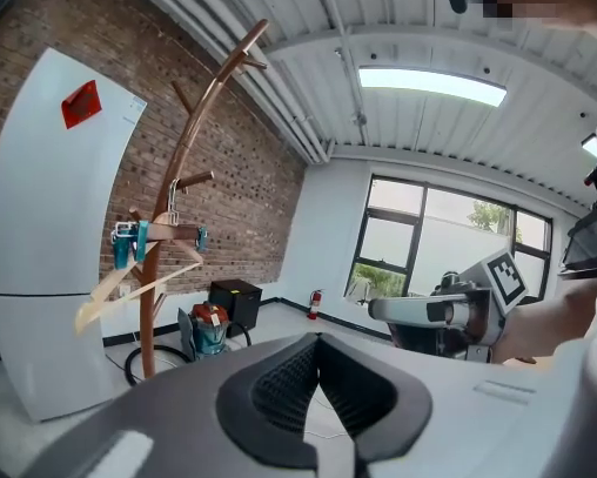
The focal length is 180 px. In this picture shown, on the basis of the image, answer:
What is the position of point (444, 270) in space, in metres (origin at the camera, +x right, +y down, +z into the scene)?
(2.268, 0.482, 2.213)

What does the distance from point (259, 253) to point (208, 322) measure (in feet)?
4.48

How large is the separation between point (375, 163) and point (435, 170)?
3.191 ft

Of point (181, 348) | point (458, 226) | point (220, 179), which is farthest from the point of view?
point (458, 226)

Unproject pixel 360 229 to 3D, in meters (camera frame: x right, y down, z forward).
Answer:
(0.987, -0.157, 2.738)

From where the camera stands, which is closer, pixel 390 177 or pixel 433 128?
pixel 433 128

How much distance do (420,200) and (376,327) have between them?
217.6 centimetres

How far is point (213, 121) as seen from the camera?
141.0 centimetres

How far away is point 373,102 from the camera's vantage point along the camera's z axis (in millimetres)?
1700

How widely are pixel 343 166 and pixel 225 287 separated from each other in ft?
8.62

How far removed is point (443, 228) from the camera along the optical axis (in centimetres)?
230.2

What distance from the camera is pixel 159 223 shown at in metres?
0.30

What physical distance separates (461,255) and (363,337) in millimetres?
2011

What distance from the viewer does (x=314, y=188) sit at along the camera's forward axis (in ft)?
10.10

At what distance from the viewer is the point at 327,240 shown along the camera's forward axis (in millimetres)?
2887

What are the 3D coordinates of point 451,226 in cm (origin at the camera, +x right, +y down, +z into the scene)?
(243.3, -23.3, 224.7)

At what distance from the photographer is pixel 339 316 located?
264.0 centimetres

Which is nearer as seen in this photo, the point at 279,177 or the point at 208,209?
the point at 208,209

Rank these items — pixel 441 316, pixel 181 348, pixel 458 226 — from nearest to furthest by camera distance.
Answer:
1. pixel 441 316
2. pixel 181 348
3. pixel 458 226

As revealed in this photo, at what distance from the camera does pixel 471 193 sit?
6.983 feet

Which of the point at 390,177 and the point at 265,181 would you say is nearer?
the point at 265,181

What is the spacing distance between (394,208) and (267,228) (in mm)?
2065

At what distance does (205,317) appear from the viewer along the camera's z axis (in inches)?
45.96
